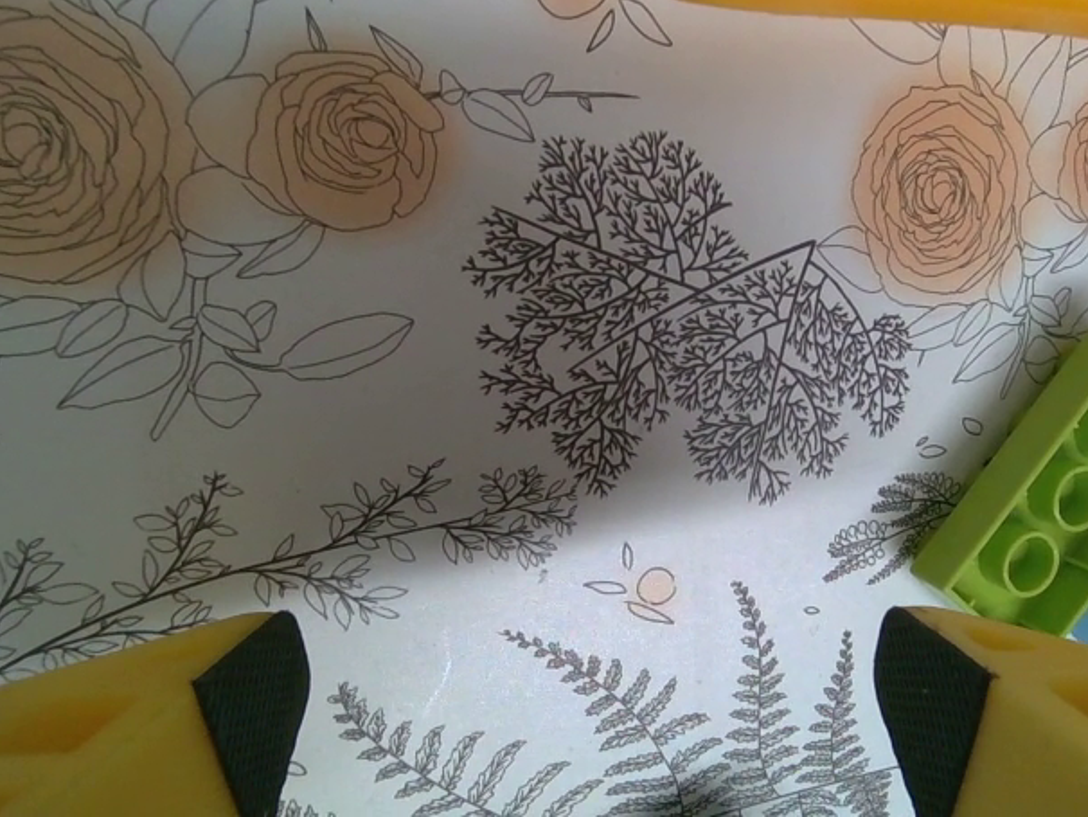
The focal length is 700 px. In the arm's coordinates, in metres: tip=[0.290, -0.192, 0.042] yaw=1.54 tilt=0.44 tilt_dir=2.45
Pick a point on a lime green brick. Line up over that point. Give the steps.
Lime green brick: pixel (1040, 533)
Spot straight below the gripper: (542, 569)
Offset right in the picture ≈ 0.093 m
Offset up in the picture ≈ 0.001 m
Picture right, in the arm's axes = (cos(yaw), sin(yaw)) = (cos(1.54), sin(1.54)) = (0.031, 1.000)
Picture up, in the arm's axes = (-sin(yaw), cos(yaw)) = (-1.000, 0.031)
Move = offset right * picture right + offset up * picture up = 0.093 * (0.031, 1.000) + 0.001 * (-1.000, 0.031) = (0.002, 0.093) m
New position = tip + move = (0.290, -0.192) + (0.002, 0.093) = (0.292, -0.099) m
Distance to move = sqrt(0.002^2 + 0.093^2) = 0.093 m
Lined up before moving (within 0.02 m)? 0.093 >= 0.02, so no
